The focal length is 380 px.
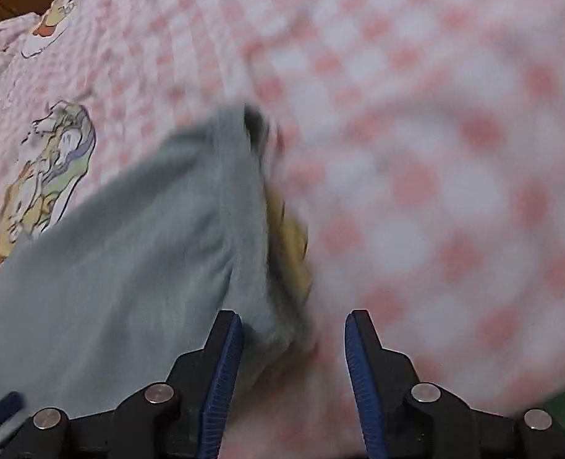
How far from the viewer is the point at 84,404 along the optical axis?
203 mm

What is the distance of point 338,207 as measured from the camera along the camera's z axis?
16.3 centimetres

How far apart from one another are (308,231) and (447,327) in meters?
0.072

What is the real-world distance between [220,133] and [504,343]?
160 millimetres

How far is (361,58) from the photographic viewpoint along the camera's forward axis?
0.608 feet

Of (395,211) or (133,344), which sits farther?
(133,344)

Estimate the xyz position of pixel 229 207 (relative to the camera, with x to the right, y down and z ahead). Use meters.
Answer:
(-0.024, -0.010, 0.167)

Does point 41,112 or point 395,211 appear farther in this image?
point 41,112

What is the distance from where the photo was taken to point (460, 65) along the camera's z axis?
144 mm

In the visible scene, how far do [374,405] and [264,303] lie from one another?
7.1 centimetres

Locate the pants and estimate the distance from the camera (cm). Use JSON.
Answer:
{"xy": [123, 266], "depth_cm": 20.4}

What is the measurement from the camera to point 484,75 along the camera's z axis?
0.134 metres

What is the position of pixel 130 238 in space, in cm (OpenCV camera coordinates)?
(-8.7, 0.5, 20.8)

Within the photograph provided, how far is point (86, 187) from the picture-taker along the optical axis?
30.1 centimetres

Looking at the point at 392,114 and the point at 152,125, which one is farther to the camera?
the point at 152,125

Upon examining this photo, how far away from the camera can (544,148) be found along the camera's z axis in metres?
0.122

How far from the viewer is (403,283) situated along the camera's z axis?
14.4 centimetres

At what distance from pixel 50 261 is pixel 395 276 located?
24.8 cm
